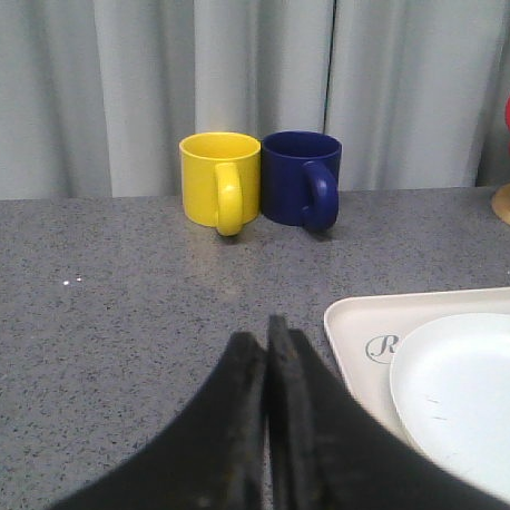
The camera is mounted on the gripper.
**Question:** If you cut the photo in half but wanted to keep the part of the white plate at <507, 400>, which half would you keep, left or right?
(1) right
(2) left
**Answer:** (1)

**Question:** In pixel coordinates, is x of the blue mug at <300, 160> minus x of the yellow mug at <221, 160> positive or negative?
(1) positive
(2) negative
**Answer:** (1)

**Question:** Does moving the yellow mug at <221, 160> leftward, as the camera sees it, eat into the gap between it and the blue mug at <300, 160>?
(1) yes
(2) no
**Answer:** (2)

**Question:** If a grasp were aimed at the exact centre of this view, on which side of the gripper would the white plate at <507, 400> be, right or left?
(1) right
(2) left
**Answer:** (1)

